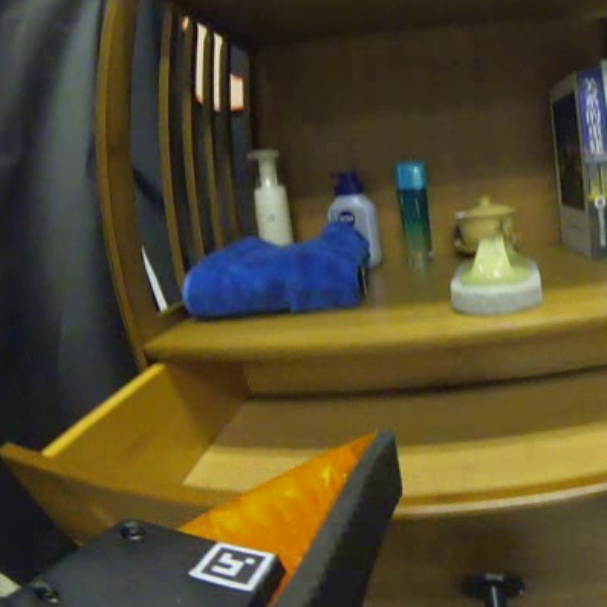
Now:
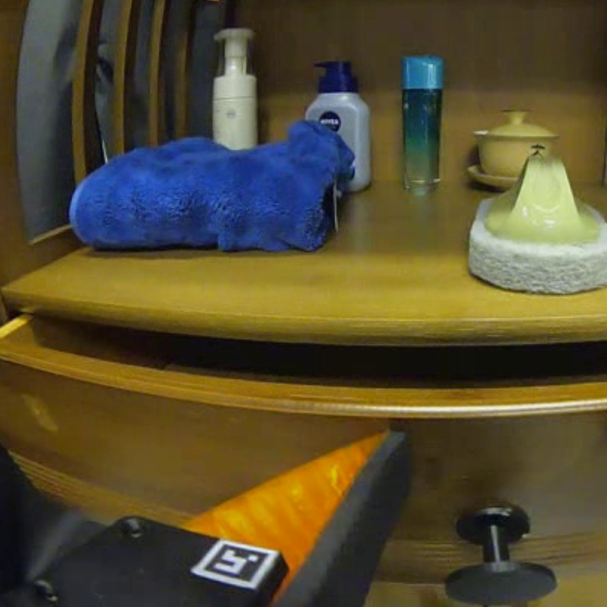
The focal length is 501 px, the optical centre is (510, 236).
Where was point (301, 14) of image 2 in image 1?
[309, 127]
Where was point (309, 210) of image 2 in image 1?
[350, 282]
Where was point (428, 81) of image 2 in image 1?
[416, 182]
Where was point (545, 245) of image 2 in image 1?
[493, 287]
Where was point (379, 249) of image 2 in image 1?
[393, 302]
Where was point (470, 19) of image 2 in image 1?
[439, 124]
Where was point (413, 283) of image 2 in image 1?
[419, 318]
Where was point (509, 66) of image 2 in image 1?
[475, 158]
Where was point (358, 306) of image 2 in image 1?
[388, 331]
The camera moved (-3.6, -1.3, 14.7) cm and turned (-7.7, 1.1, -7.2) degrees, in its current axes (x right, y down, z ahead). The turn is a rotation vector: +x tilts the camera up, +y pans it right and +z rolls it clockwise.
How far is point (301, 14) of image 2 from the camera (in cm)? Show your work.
In image 1: (309, 127)
Lens distortion: too large to triangulate
Estimated depth ≈ 42.0 cm
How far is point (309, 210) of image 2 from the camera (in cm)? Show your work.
In image 1: (350, 282)
Lens distortion: too large to triangulate
Estimated depth ≈ 23.7 cm
